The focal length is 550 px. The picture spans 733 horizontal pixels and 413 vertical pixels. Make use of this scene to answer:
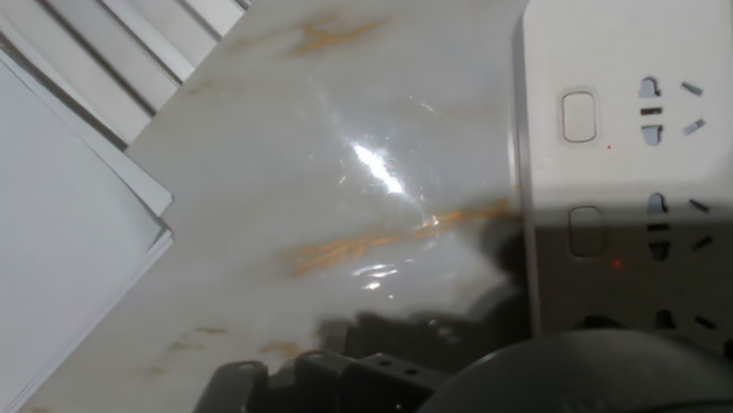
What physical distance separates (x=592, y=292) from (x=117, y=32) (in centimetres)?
23.1

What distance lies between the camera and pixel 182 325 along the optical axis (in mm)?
248

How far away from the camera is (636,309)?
19.7 centimetres

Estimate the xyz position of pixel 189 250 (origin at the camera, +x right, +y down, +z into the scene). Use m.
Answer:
(-0.080, 0.020, 0.248)

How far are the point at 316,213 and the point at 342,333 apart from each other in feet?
0.177

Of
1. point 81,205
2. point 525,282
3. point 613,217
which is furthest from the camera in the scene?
point 81,205

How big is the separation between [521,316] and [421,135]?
88 mm

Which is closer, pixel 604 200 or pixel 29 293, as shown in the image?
pixel 604 200

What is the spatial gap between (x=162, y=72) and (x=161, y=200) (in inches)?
2.29

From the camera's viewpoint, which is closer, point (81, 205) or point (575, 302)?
point (575, 302)

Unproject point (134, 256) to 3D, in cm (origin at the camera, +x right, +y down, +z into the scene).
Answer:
(-10.5, 2.3, 25.0)

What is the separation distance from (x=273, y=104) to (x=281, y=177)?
0.106ft

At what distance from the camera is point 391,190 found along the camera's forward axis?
0.237 m

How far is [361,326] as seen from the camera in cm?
23.9

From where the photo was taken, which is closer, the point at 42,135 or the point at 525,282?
the point at 525,282

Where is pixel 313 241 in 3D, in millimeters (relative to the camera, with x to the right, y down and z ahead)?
(-23, 15, 241)

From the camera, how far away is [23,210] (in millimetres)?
256

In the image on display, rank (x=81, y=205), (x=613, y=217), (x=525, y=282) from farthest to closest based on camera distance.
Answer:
(x=81, y=205) → (x=525, y=282) → (x=613, y=217)

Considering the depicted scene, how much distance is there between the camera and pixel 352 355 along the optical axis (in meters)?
0.239

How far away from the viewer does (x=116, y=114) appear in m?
0.252

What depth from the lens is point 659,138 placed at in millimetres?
196

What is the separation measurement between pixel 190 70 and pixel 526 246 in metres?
0.165

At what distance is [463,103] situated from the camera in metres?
0.234
